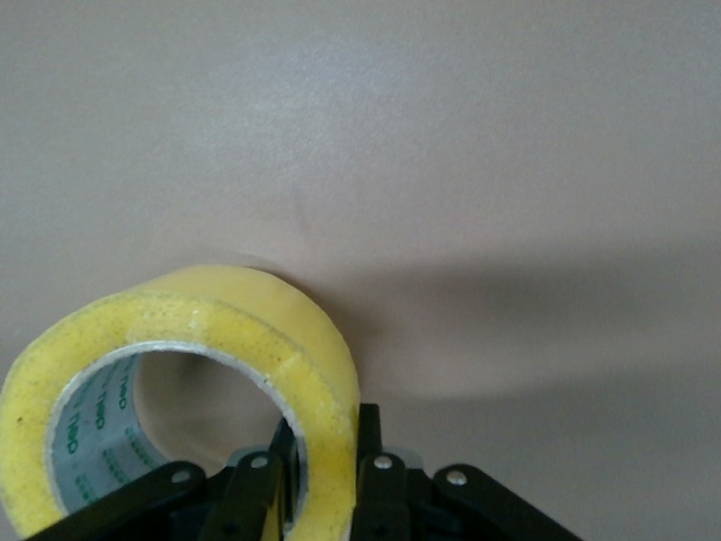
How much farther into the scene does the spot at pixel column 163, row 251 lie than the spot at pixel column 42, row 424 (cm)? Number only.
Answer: 7.6
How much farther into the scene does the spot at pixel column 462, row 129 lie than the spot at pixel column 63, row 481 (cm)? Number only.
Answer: 4.6
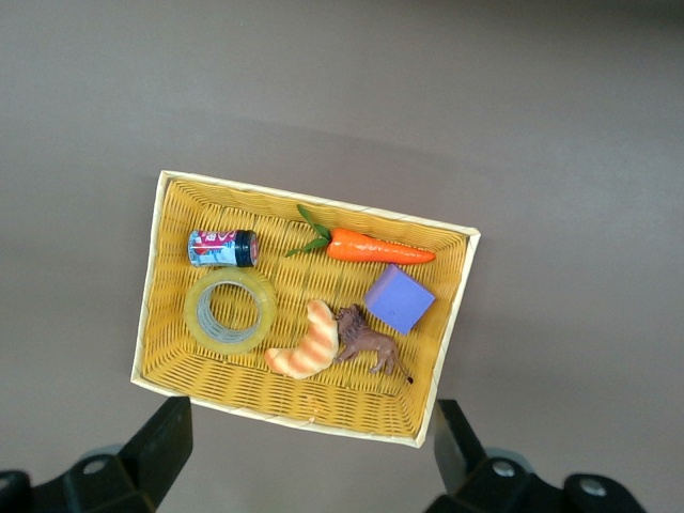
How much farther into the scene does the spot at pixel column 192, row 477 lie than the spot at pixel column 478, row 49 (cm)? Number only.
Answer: 8.4
